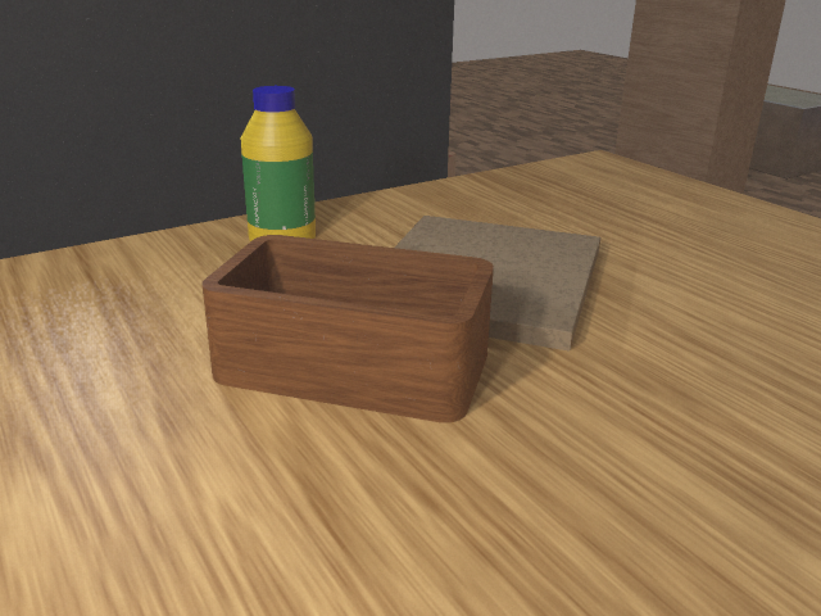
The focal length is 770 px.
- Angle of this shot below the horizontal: 27°
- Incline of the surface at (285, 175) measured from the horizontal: 90°
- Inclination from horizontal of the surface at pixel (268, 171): 90°
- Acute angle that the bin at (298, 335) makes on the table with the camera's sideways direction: 15°
